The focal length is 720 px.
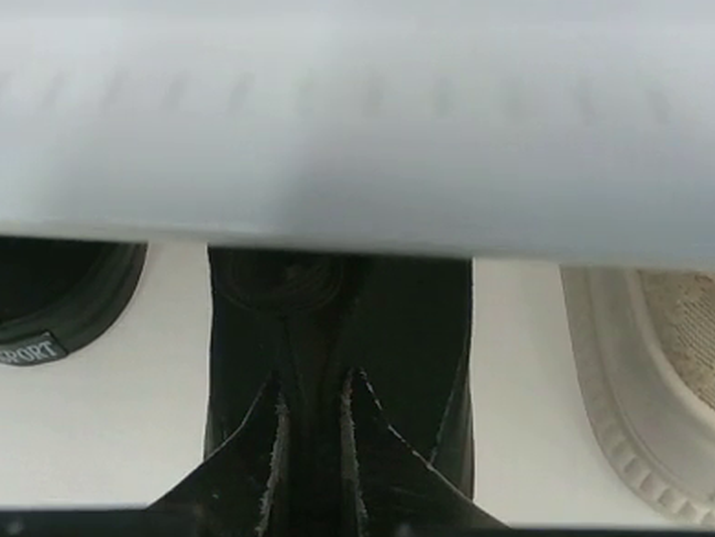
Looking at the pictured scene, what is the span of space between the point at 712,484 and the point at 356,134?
15.8cm

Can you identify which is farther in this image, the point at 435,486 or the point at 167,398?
the point at 167,398

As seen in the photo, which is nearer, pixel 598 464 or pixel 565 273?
pixel 598 464

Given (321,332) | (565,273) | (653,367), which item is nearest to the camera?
(321,332)

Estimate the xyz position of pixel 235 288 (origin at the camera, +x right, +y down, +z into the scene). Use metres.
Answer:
(-0.024, 0.004, 0.138)

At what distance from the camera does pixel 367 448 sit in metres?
0.100

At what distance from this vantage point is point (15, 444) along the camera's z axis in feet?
0.656

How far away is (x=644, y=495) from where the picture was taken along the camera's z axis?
18.4 centimetres

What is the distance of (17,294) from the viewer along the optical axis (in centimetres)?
18.5

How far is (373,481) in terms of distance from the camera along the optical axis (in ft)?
0.290

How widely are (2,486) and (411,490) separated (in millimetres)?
155

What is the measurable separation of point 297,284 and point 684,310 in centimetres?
8.6

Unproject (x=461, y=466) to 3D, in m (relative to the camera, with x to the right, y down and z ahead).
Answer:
(0.021, 0.041, 0.148)

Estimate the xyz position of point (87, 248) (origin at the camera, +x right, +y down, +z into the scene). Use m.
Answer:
(-0.075, -0.005, 0.195)

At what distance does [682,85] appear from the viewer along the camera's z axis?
0.138 feet

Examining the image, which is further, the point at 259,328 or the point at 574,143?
the point at 259,328

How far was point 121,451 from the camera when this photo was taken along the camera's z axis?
7.77 inches

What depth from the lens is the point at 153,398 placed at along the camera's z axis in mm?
205

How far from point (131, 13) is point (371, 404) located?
0.086 m

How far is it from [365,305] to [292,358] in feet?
0.060

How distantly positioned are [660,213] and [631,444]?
0.522 ft

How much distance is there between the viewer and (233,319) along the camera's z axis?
14.0 cm

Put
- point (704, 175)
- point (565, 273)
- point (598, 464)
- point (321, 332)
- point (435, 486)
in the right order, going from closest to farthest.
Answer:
point (704, 175) → point (435, 486) → point (321, 332) → point (598, 464) → point (565, 273)
